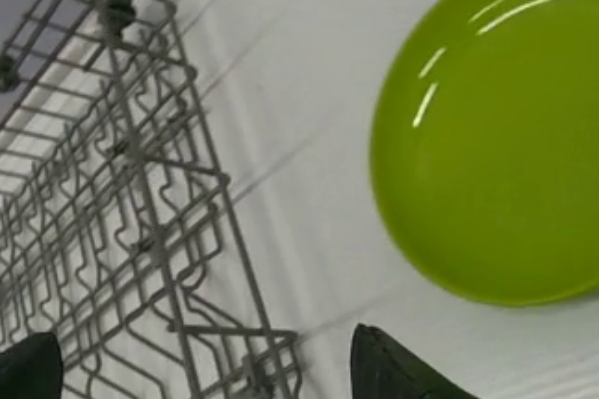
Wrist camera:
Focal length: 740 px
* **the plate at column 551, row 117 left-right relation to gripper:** right
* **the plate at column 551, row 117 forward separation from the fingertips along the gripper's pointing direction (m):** 0.155
